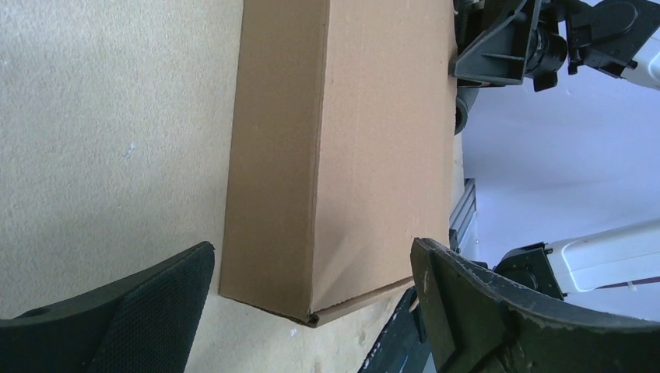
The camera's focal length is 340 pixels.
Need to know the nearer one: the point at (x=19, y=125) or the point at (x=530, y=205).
The point at (x=19, y=125).
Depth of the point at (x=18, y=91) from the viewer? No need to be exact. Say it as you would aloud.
One hundred six millimetres.
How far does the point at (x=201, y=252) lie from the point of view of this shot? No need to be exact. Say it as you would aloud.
One hundred thirty-four millimetres.
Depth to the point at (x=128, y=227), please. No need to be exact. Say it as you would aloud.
One hundred thirty-five millimetres.
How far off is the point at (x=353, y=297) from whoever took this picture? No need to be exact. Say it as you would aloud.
One hundred seventy-four millimetres.
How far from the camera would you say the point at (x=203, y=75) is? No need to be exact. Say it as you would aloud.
One hundred sixty-three millimetres.
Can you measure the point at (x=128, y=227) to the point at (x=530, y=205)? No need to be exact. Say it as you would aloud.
Seven hundred twenty-three millimetres.
